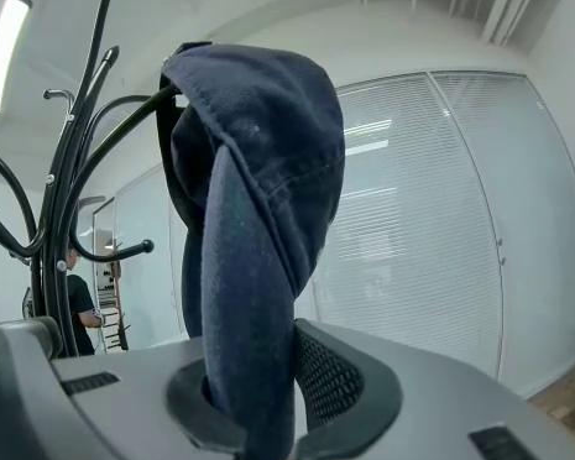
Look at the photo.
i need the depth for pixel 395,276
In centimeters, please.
81.0cm

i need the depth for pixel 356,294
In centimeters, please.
86.4cm

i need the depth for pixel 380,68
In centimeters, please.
88.7cm

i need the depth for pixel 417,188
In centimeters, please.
80.1cm

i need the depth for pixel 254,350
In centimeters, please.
6.9cm

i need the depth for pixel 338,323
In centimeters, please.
88.1cm

